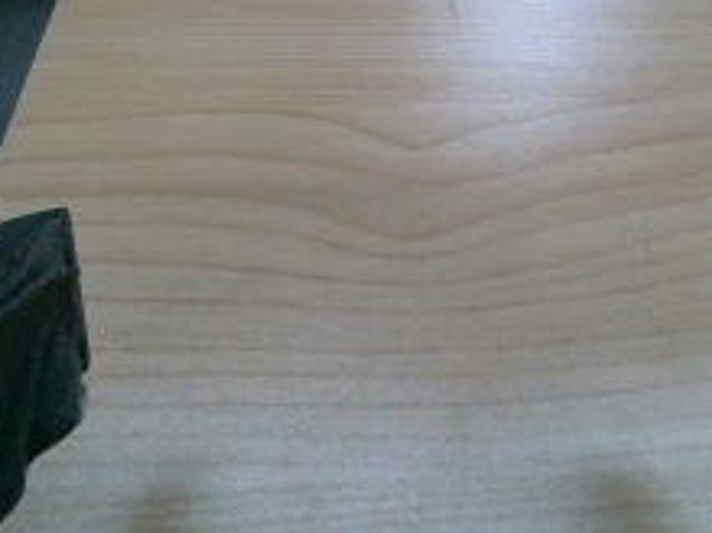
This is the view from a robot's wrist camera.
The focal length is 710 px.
Looking at this photo, is the spot at [37, 60] farther from the camera than the spot at [190, 469]? (yes/no)
yes
farther from camera: the spot at [599, 164] than the spot at [473, 333]? (yes/no)
yes
How far is the spot at [388, 128] from me, looking through this camera? Use a full sentence.
The spot at [388, 128] appears at a camera distance of 6.3 in.
How far away from the viewer does the spot at [157, 528] sit? Use a full sentence.
The camera sees the spot at [157, 528] at a depth of 4.3 in.
Tell me how far into the scene the spot at [668, 372] sits, measured from the camera. Use a full sentence.
The spot at [668, 372] appears at a camera distance of 4.9 in.
Work out how far the spot at [37, 60] is from the spot at [668, 372]. Use a full sentence.
Taking depth into account, the spot at [37, 60] and the spot at [668, 372] are 6.2 in apart.
